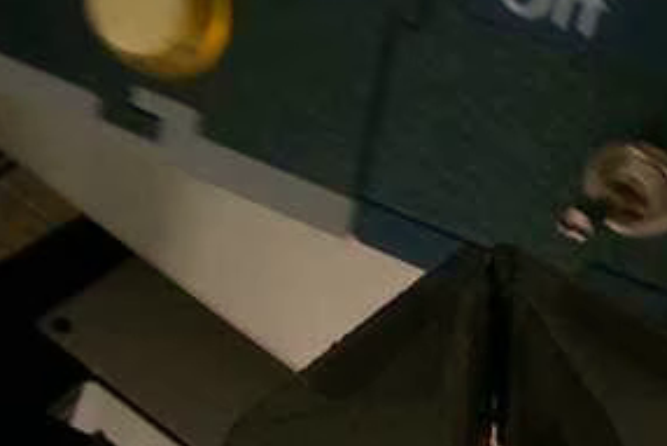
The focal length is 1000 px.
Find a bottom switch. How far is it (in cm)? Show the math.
Location: (635, 185)
Edges: (623, 143), (623, 237)
Span in the image = 237 - 143 = 94 px
Real span ~ 1.6 cm
Distance = focal length * real span / span in the image = 1000 * 1.6 / 94 = 17.0 cm
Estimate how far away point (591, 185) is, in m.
0.173
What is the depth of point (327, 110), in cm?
19.1
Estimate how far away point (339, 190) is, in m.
0.195
